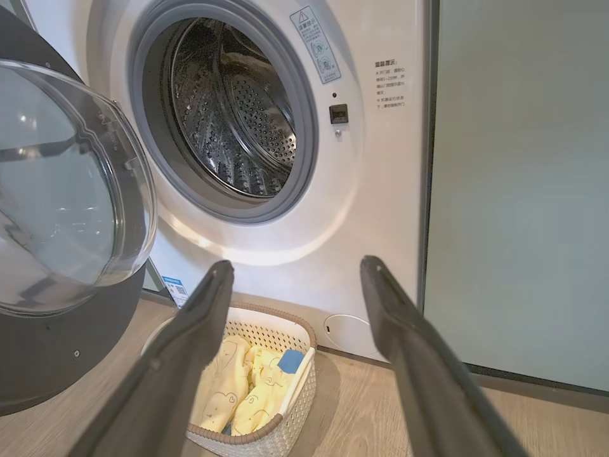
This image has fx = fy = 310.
> Find the depth of the point at (424, 278). I need it in cm. Return JSON.
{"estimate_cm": 44.7}
> Estimate the camera's range to the point at (174, 29). I need it in cm. Return JSON.
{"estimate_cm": 43.1}
> What's the distance to the point at (328, 104) from the camera position (cm)? Return JSON.
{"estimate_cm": 37.7}
> What depth would a depth sensor at the camera report for the point at (91, 44) (cm)? Return JSON.
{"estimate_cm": 46.0}
> Tell me how far into the scene the point at (410, 44) sits, measured from the camera. I need it in cm. Return JSON.
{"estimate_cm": 29.5}
